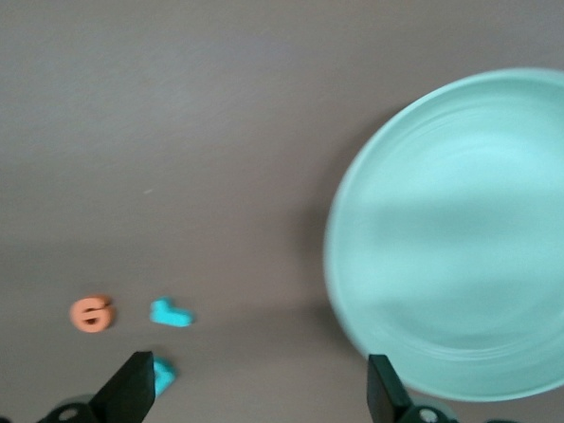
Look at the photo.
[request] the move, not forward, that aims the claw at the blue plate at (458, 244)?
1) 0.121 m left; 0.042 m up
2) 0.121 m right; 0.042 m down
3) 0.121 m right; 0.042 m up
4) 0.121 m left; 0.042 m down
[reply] 3
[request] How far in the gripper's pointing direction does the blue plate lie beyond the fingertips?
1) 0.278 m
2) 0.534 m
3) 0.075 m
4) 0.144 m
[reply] 3
